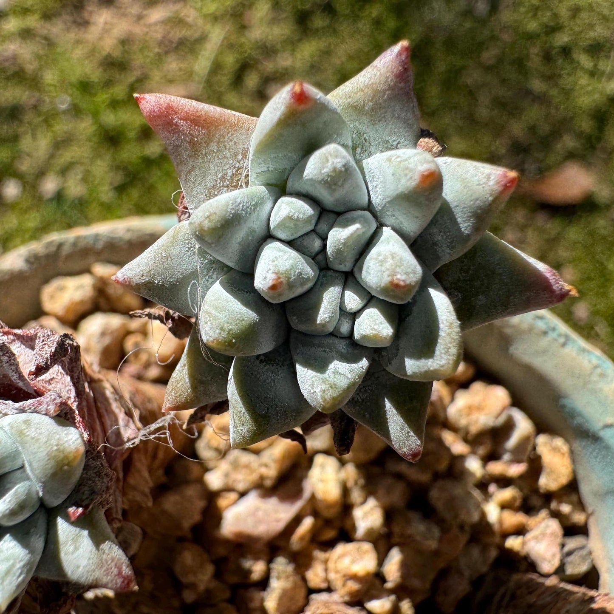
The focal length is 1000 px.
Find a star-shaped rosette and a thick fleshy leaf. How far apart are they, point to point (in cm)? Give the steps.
Star-shaped rosette: pixel (328, 256), depth ≈ 9.2 cm
Thick fleshy leaf: pixel (499, 283), depth ≈ 9.9 cm
Offset in the image plane ≈ 1.7 cm
Depth offset = 9.9 − 9.2 = 0.7 cm
Distance = √(offset in the image plane² + depth offset²) = √(1.7² + 0.7²) = 1.8 cm
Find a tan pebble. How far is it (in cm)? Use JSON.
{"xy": [326, 485], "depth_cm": 13.0}
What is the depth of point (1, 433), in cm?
9.5
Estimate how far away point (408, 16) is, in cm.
16.7
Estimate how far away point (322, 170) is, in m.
0.09
